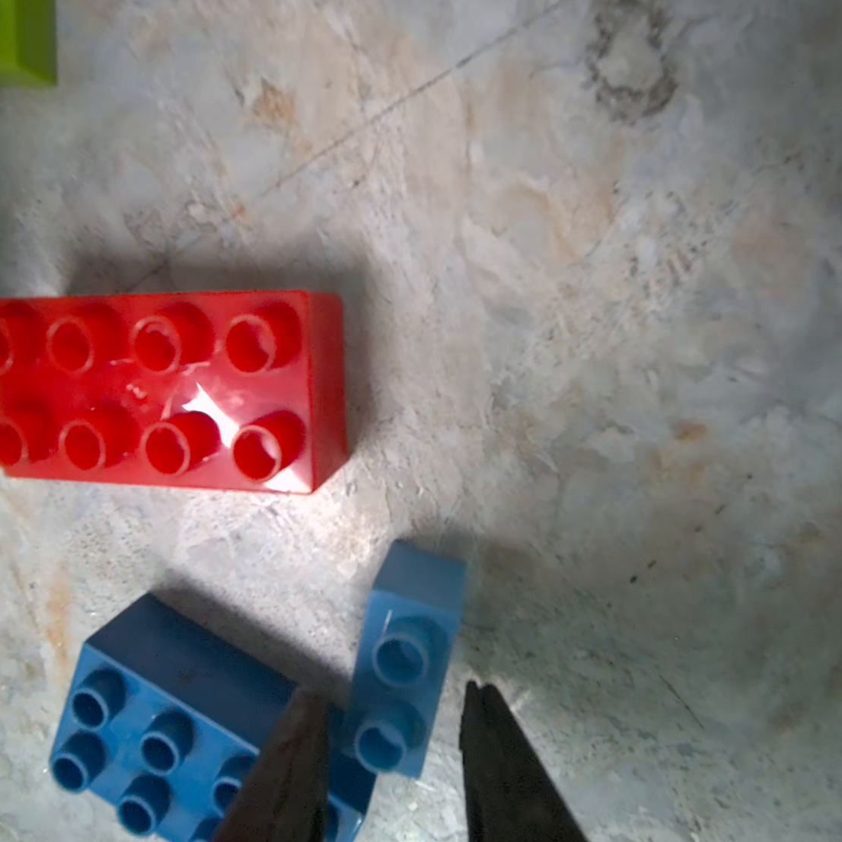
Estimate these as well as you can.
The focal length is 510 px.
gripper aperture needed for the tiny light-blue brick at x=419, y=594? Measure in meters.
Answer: 0.016 meters.
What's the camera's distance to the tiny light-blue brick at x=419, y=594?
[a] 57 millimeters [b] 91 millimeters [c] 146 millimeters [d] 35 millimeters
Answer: b
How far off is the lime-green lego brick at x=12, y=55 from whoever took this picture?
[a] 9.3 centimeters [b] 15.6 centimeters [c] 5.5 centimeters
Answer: a
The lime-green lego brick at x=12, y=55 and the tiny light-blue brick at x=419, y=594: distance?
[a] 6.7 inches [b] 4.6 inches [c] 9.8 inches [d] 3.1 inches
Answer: b
